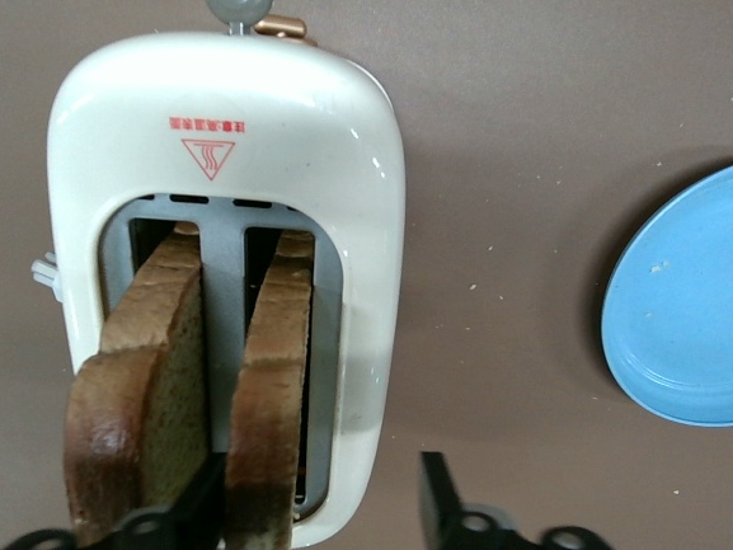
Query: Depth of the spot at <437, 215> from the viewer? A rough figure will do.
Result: roughly 33 centimetres
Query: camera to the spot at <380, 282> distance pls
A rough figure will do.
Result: roughly 18 centimetres
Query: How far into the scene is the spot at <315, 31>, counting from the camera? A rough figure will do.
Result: roughly 29 centimetres
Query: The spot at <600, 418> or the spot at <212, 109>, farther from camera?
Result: the spot at <600, 418>
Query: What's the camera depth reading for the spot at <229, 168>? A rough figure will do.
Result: roughly 16 centimetres
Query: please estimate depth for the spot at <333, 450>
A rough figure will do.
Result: roughly 20 centimetres
